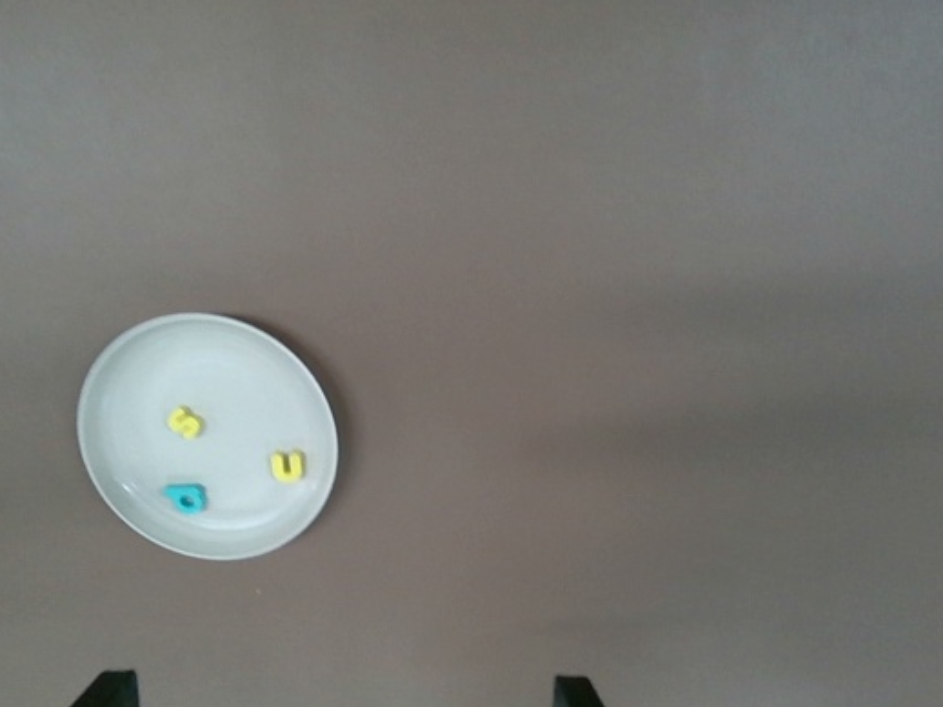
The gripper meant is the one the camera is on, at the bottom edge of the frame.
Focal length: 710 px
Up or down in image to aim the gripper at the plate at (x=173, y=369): Up.
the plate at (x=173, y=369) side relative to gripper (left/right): Left.
